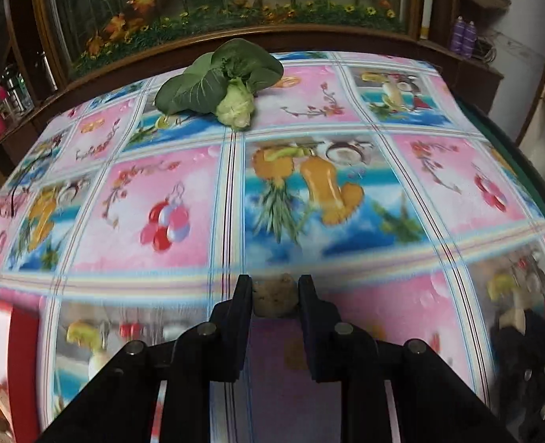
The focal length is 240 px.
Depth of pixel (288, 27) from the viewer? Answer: Somewhere near 778 millimetres.
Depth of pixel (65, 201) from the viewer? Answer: Somewhere near 192 millimetres.
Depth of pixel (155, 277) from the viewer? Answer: Somewhere near 139 millimetres.
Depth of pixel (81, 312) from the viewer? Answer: Somewhere near 122 millimetres.
